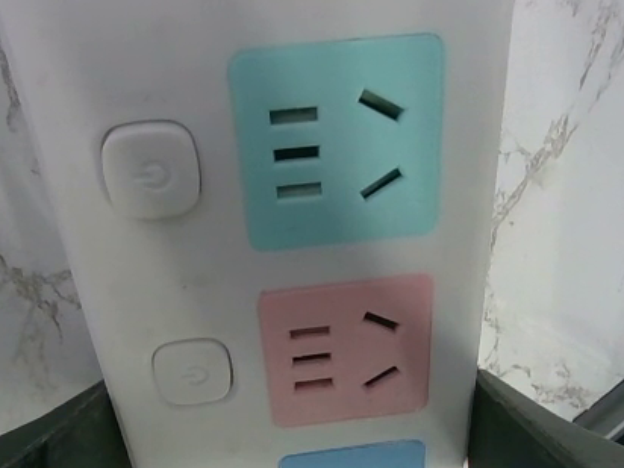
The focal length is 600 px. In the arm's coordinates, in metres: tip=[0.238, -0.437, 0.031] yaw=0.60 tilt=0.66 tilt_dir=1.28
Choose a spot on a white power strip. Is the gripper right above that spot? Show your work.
White power strip: at (268, 153)
Spot straight below the gripper: (299, 385)
Gap right in the image ~ -0.018 m
Gap up in the image ~ 0.064 m
Image right, in the arm's axes = (cos(yaw), sin(yaw)) = (cos(0.60), sin(0.60)) = (0.825, 0.565)
Image up, in the arm's axes = (-sin(yaw), cos(yaw)) = (-0.565, 0.825)
Move = gap right * image right + gap up * image up = -0.018 * (0.825, 0.565) + 0.064 * (-0.565, 0.825) = (-0.051, 0.043) m
Target = tip + move = (0.238, -0.437) + (-0.051, 0.043) = (0.187, -0.394) m
Length of the move = sqrt((-0.051)**2 + 0.043**2) = 0.067 m
Lined up (within 0.02 m)? 0.067 >= 0.02, so no
